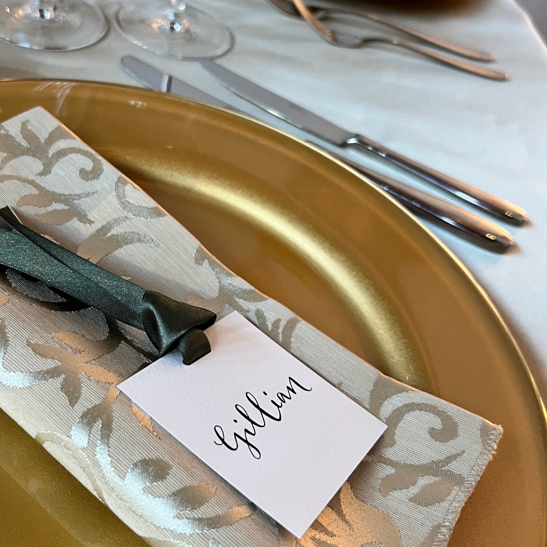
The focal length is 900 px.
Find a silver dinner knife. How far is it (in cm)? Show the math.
Location: (393, 186)
Edges: (123, 61), (510, 243)
Size in the image = √((510 − 123)² + (243 − 61)²) = 428 px
Actual size ≈ 24.9 cm
Distance from the camera = focal length × actual size ÷ size in the image = 900 × 24.9 ÷ 428 = 52.4 cm
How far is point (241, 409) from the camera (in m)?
0.387
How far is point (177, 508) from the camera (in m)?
0.362
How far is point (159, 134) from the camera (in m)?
0.504
